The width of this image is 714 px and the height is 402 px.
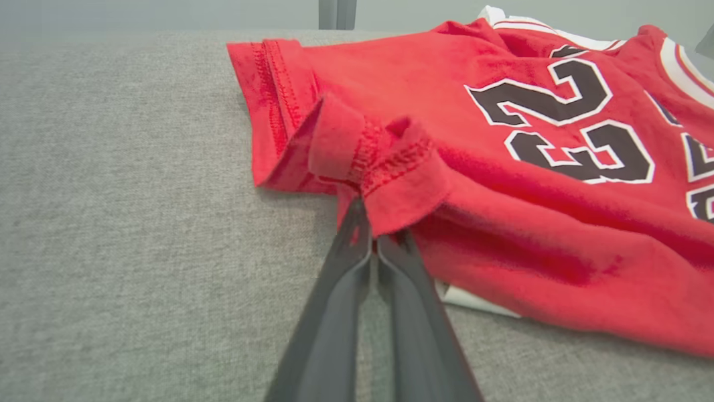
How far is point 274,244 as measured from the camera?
0.121 metres

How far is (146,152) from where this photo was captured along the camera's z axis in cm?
14.3

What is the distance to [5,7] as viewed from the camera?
415 millimetres

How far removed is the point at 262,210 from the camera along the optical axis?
0.428 feet

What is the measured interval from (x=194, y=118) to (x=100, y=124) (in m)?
0.042

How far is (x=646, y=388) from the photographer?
0.342 feet

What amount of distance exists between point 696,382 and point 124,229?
0.692 ft

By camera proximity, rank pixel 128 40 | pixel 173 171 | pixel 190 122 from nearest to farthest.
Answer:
pixel 173 171 → pixel 190 122 → pixel 128 40

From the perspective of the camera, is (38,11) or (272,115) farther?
(38,11)

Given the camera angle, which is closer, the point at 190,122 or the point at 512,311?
the point at 512,311

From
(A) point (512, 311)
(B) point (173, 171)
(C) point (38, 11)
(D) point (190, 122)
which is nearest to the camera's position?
(A) point (512, 311)

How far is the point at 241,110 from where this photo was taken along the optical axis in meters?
0.170

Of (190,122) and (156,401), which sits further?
(190,122)

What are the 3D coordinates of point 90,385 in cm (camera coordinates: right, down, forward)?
(-7.2, 5.0, 8.8)

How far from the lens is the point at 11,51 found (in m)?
0.189

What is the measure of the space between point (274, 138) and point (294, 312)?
7.5 cm

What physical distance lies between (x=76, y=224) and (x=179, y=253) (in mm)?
41

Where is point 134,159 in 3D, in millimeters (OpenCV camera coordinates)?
(-95, -18, 140)

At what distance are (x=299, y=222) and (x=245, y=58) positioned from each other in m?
0.083

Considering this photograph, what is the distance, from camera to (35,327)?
95 mm

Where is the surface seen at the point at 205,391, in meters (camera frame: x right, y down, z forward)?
(-0.042, 0.052, 0.091)

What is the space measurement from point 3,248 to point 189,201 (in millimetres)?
61

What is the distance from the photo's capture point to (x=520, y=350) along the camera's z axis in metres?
0.108
